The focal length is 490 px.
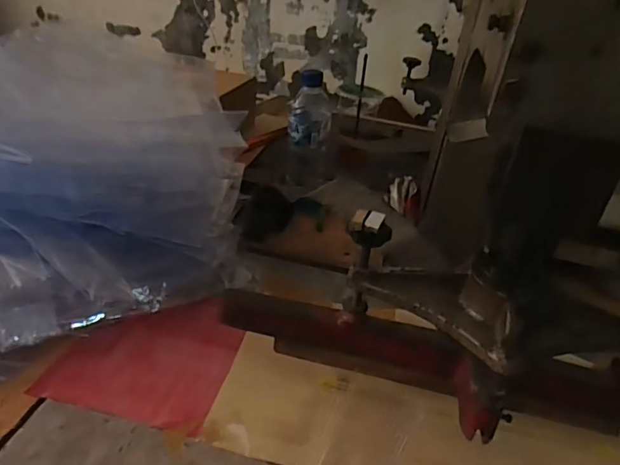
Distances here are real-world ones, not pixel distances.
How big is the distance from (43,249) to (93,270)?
0.189ft

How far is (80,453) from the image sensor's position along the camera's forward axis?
1.353ft

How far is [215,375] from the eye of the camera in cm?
50.2

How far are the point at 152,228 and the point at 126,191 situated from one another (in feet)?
0.180

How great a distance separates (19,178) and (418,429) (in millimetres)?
492

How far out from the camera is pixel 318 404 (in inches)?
18.75

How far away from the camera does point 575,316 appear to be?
40.5 centimetres

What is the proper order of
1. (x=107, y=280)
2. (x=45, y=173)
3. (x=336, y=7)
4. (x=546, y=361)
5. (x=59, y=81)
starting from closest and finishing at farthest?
(x=546, y=361)
(x=107, y=280)
(x=45, y=173)
(x=59, y=81)
(x=336, y=7)

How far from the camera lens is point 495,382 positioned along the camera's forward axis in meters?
0.379

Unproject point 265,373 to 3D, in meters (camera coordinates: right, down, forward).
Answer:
(-0.046, 0.146, 0.506)

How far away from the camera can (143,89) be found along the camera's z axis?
738 mm

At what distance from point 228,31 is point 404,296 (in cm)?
164.2

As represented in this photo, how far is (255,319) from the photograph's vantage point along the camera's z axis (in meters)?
0.480

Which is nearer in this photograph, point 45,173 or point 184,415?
point 184,415

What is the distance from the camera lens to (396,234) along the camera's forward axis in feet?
1.624

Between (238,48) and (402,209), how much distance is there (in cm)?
128.5

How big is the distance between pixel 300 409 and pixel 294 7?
5.126 feet

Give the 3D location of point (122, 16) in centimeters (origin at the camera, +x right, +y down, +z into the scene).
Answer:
(-72.7, -83.6, 189.3)

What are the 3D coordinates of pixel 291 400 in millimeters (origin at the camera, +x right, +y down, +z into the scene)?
(-18, 164, 478)

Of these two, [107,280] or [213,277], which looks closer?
[107,280]

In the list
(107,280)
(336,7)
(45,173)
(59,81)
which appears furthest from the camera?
(336,7)

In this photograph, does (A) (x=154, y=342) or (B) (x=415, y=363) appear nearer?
(B) (x=415, y=363)

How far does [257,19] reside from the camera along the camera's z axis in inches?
69.39
